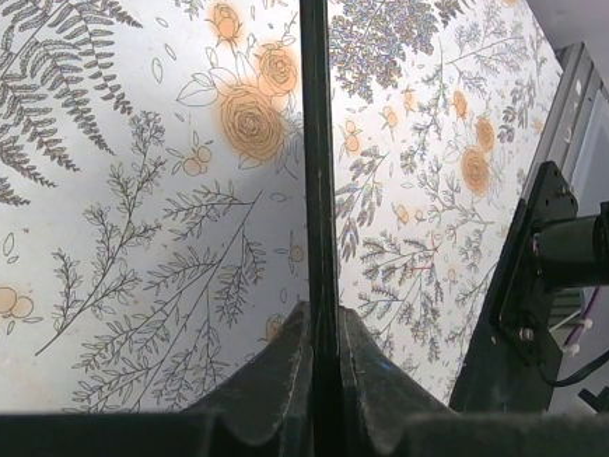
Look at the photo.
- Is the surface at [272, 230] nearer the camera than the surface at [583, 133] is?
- Yes
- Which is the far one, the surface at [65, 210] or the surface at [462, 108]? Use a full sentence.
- Looking at the surface at [65, 210] and the surface at [462, 108], the one further back is the surface at [462, 108].
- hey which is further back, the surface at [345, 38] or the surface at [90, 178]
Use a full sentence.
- In terms of distance to the camera, between the surface at [345, 38] and the surface at [90, 178] the larger belongs to the surface at [345, 38].
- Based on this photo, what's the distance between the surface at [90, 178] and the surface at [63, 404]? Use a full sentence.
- Taking depth into account, the surface at [90, 178] and the surface at [63, 404] are 9.5 centimeters apart.
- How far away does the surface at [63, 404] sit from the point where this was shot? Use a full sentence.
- The surface at [63, 404] appears at a camera distance of 22.4 centimeters.
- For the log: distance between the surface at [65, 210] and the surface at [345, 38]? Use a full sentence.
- distance from the surface at [65, 210] to the surface at [345, 38] is roughly 21.8 centimeters
